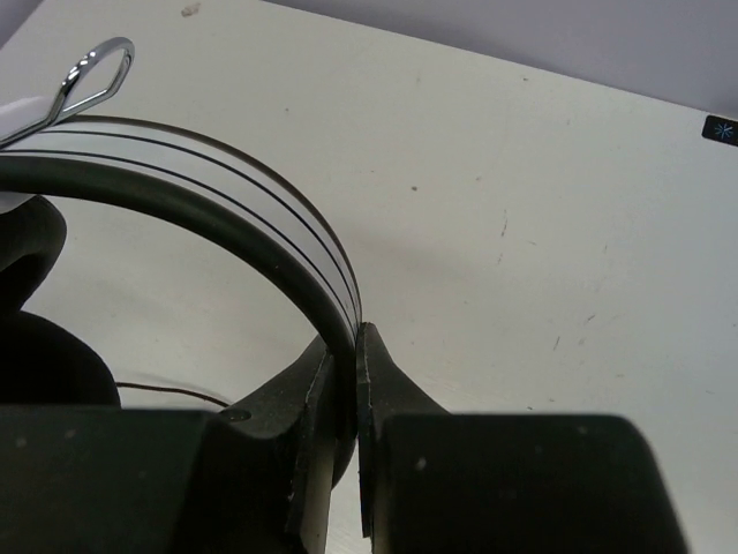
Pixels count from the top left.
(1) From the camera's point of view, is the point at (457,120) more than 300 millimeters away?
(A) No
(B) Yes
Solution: B
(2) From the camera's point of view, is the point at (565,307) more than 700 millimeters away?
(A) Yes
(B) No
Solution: B
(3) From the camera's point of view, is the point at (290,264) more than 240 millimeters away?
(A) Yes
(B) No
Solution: B
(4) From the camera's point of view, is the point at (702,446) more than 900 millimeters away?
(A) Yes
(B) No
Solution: B
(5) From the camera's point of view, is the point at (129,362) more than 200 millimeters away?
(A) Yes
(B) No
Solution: A
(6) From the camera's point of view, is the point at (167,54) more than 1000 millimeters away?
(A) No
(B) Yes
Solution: A
